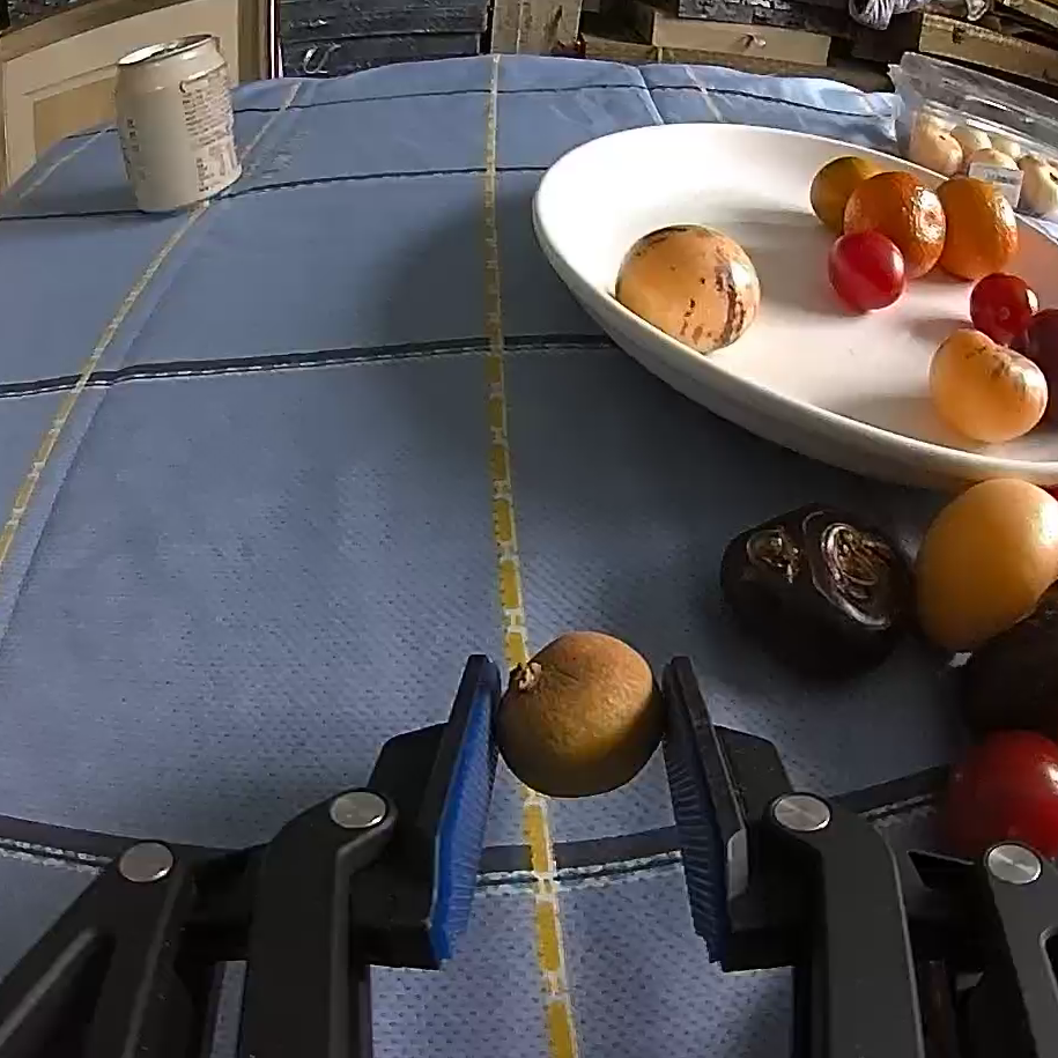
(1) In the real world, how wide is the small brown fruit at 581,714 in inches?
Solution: 1.1
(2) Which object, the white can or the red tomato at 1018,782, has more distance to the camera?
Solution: white can
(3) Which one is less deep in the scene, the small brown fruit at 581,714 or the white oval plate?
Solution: small brown fruit
